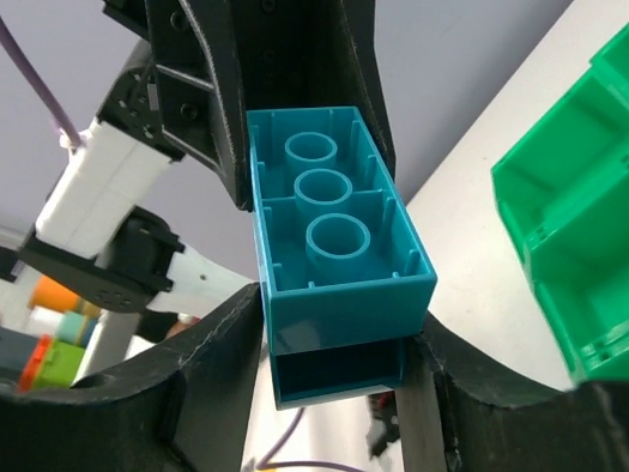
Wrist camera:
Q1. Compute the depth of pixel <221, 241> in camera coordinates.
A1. 87.4 cm

